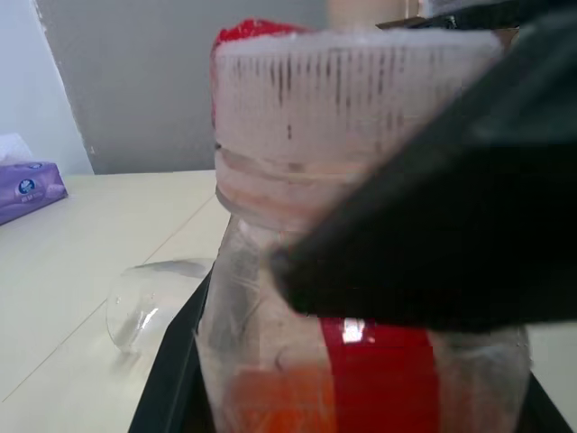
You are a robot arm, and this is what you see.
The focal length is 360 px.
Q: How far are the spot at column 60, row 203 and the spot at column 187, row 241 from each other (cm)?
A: 33.2 centimeters.
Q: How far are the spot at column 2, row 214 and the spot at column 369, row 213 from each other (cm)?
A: 65.3 centimeters.
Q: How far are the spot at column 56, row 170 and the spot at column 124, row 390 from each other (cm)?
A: 51.0 centimeters.
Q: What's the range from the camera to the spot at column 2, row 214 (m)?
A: 0.533 meters.
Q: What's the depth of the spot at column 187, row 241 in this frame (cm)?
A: 41.7 centimeters.
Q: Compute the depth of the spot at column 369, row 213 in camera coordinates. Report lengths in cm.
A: 5.8 centimeters.
